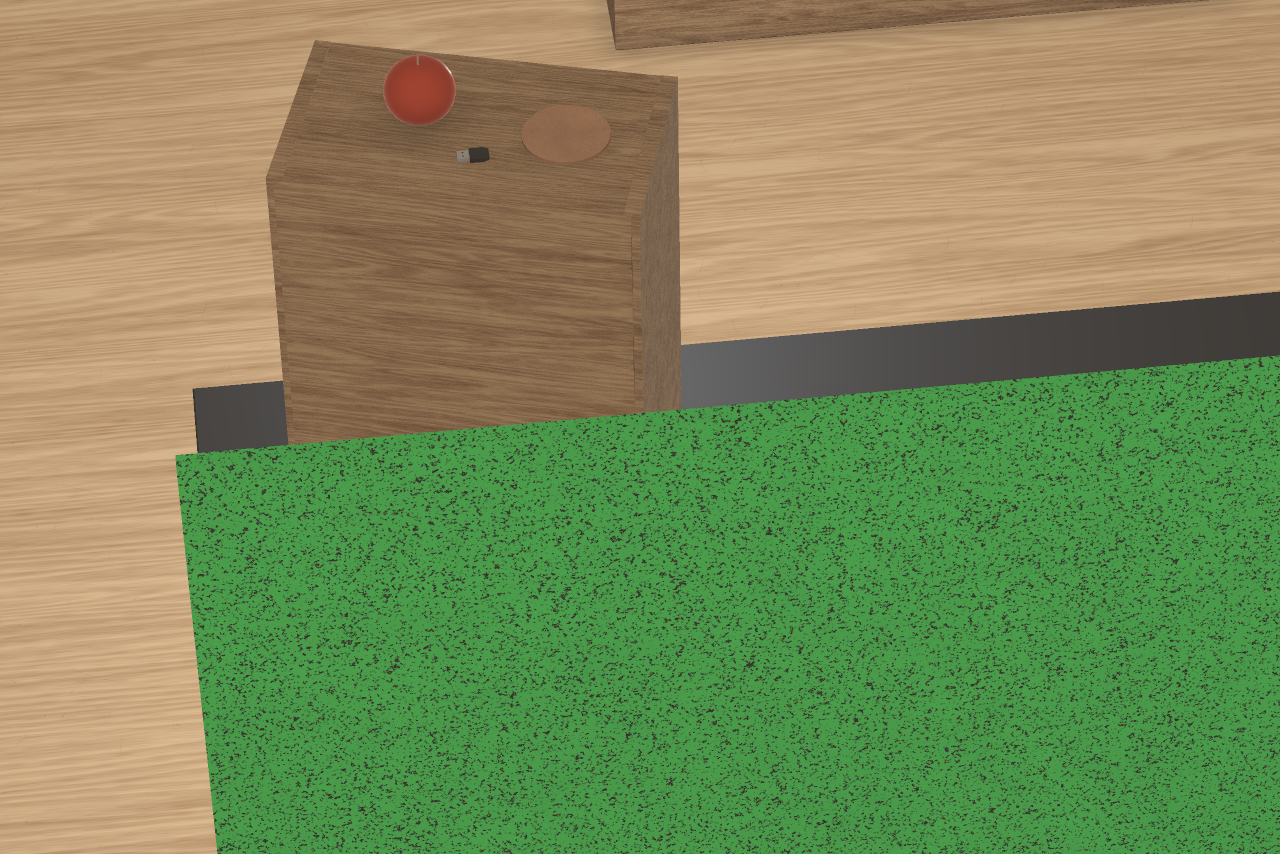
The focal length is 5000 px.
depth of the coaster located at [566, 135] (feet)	16
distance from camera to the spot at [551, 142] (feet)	16
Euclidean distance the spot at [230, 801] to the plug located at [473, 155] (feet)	2
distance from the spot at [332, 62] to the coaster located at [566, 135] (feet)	1
